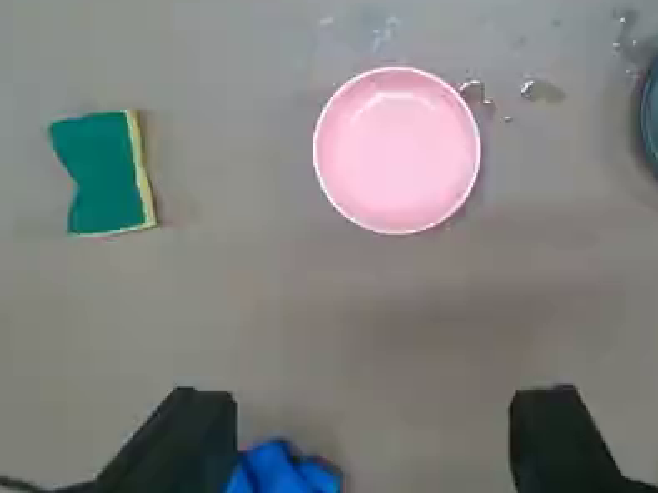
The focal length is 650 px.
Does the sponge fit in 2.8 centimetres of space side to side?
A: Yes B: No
B
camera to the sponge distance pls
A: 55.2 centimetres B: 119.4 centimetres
A
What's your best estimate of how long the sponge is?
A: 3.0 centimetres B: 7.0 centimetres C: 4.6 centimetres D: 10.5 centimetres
D
